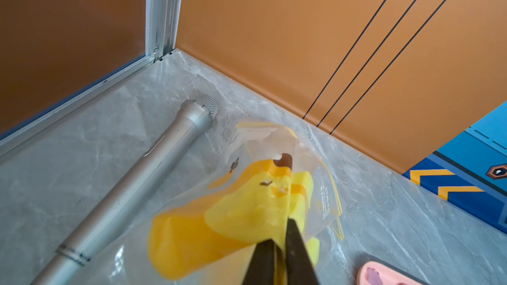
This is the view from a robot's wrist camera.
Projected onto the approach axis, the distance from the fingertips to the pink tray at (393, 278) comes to 10 cm.
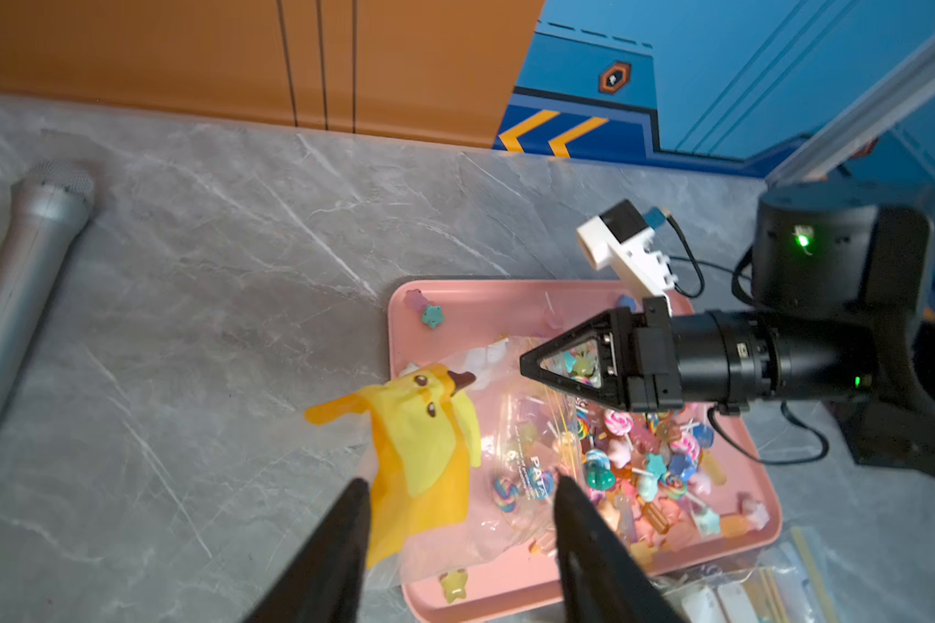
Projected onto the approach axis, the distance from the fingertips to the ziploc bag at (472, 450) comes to 8 cm.
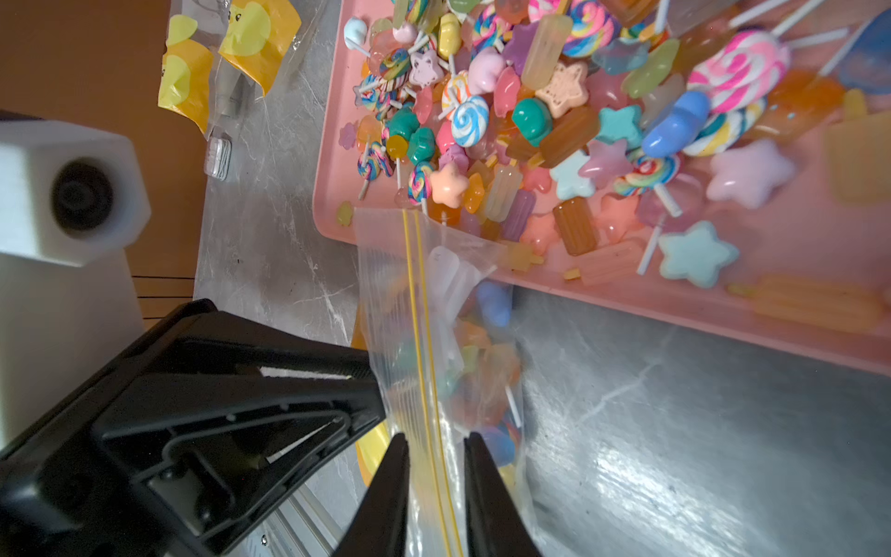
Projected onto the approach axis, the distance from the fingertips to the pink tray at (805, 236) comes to 4 cm.
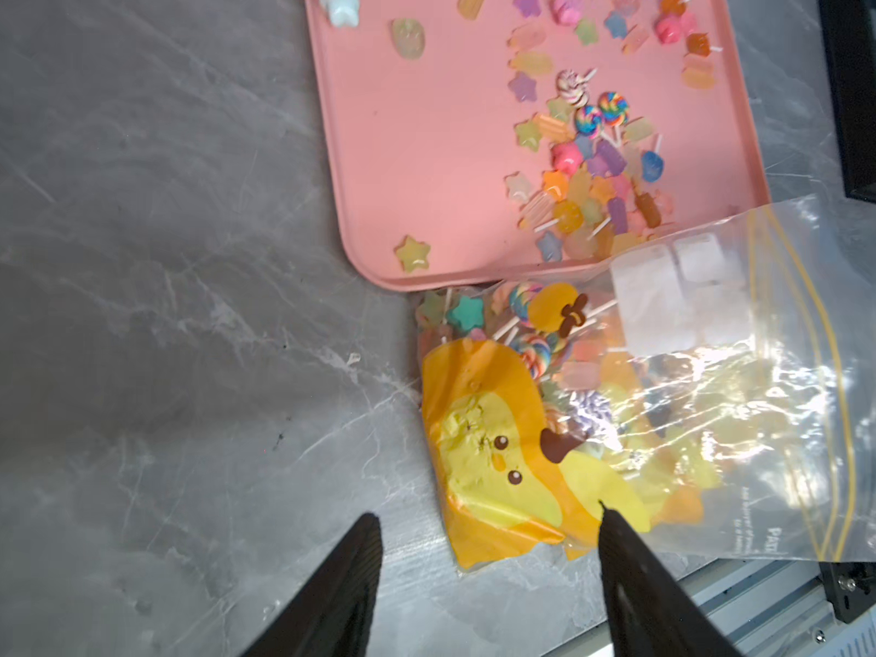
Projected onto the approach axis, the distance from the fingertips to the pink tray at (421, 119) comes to 21 cm.
